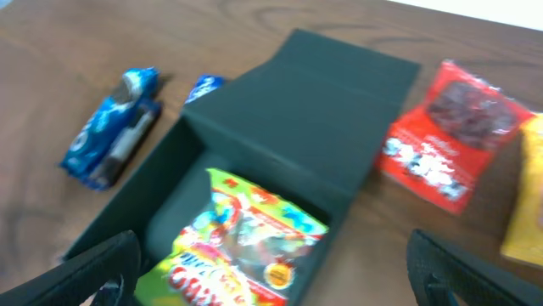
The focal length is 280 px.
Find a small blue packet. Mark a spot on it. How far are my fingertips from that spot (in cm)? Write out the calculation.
Where the fingertips would meet: pixel (268, 253), depth ≈ 9.5 cm
Small blue packet: pixel (110, 119), depth ≈ 37.5 cm
Ahead = object depth - fingertip depth = 37.5 - 9.5 = 28.0 cm
Right of the fingertips ≈ -21.6 cm
Down from the fingertips ≈ -7.9 cm
Total distance = √(ahead² + right² + down²) = √(28.0² + (-21.6)² + (-7.9)²) = 36.2 cm
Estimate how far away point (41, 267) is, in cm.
33.1
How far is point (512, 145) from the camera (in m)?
0.31
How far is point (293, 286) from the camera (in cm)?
26.2
